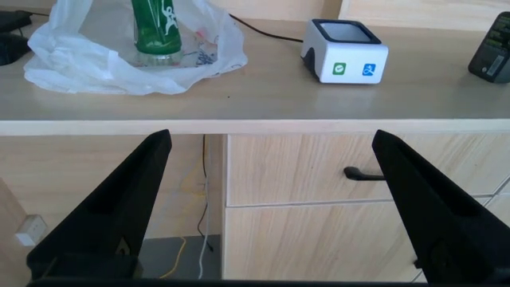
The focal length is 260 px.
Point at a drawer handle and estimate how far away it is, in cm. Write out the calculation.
Position in the image: (362, 174)
Edge pixels: (343, 170), (378, 180)
Size in pixels = √((378 − 343)² + (180 − 170)²) = 36 px
Real size ≈ 5.4 cm
Distance from the camera = focal length × real size / size in pixels = 260 × 5.4 / 36 = 39.0 cm
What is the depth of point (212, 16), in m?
0.452
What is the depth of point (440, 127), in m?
0.341
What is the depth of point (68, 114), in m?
0.281
